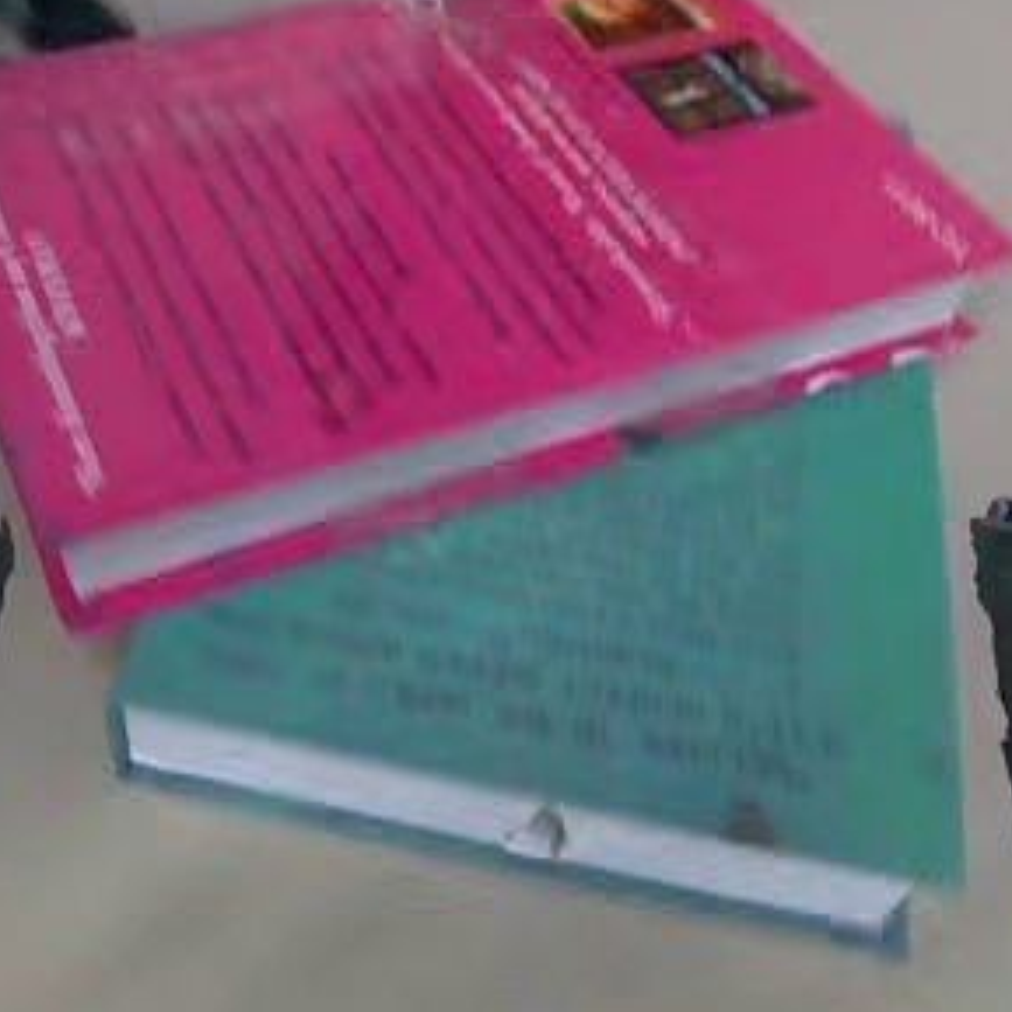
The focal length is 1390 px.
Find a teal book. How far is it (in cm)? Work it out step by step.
Location: (656, 674)
Edges: (113, 717), (954, 652)
Size in pixels = sqrt((954 - 113)^2 + (717 - 652)^2) = 844 px
Actual size ≈ 17.4 cm
Distance = focal length * actual size / size in pixels = 1390 * 17.4 / 844 = 28.7 cm
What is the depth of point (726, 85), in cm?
38.7
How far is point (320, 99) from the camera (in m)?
0.364
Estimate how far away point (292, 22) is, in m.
0.384
